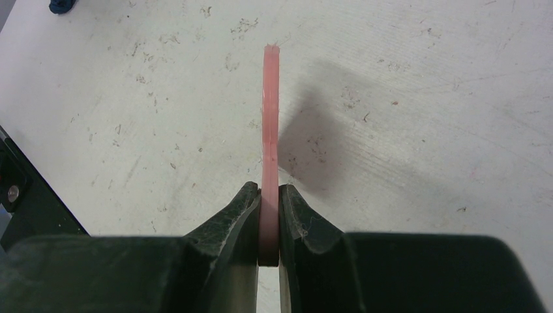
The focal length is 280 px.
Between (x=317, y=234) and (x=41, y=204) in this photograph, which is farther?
(x=41, y=204)

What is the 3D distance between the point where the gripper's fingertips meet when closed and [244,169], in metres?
0.167

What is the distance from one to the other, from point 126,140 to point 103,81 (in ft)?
0.390

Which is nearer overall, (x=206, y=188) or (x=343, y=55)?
(x=343, y=55)

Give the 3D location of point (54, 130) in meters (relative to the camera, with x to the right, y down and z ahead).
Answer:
(-0.370, -0.042, 0.470)

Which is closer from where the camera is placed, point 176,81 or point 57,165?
point 176,81

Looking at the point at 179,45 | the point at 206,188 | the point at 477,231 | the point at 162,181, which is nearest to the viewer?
the point at 477,231

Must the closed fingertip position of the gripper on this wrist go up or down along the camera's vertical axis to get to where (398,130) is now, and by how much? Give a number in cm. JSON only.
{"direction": "up", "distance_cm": 4.1}

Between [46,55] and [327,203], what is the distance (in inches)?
22.84

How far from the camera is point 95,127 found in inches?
16.86

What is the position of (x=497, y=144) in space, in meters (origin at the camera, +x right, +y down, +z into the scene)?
(0.179, -0.009, 0.225)

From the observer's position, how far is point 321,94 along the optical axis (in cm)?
29.1

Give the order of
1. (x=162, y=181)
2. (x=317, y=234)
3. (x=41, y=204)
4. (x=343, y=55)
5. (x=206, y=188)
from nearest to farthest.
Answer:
(x=317, y=234) < (x=343, y=55) < (x=206, y=188) < (x=162, y=181) < (x=41, y=204)

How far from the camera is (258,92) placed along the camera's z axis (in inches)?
12.68

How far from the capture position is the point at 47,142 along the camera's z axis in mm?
472

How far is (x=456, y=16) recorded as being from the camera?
0.252m

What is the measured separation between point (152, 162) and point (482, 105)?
0.363 meters

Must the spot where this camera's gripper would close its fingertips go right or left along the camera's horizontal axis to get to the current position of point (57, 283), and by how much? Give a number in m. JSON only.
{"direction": "left", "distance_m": 0.020}

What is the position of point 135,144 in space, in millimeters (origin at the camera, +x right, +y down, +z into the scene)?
(-190, -16, 388)

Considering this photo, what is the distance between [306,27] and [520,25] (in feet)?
0.618

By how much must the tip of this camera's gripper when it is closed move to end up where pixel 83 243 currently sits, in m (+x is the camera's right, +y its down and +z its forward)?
(-0.019, -0.008, -0.117)

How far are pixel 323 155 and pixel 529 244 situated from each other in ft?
0.564

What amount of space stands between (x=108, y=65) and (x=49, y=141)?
0.553ft

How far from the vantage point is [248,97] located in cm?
32.6

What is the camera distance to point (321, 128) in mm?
286

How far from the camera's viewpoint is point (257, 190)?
0.431 feet

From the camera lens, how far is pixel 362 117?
0.271 m
